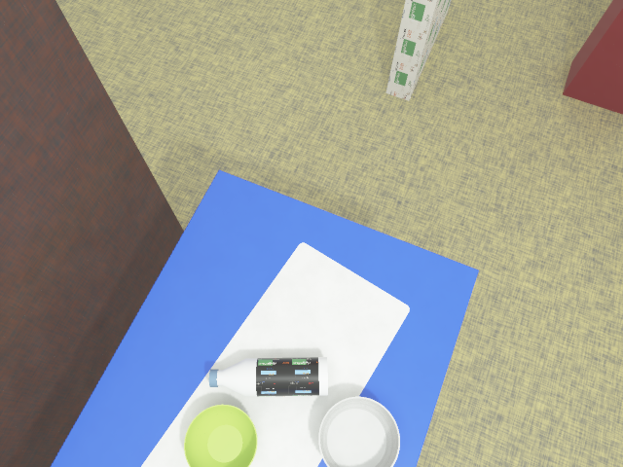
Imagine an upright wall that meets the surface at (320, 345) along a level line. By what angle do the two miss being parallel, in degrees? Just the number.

90

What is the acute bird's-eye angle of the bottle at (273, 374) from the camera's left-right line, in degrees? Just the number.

1

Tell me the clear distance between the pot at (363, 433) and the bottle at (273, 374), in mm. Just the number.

22

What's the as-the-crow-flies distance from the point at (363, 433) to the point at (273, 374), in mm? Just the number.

189

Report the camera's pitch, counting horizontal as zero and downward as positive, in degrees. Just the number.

67

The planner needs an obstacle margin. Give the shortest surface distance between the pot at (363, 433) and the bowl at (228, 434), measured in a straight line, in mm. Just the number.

100

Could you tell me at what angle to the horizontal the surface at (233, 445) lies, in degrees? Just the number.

0

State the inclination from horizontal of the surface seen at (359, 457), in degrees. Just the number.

0

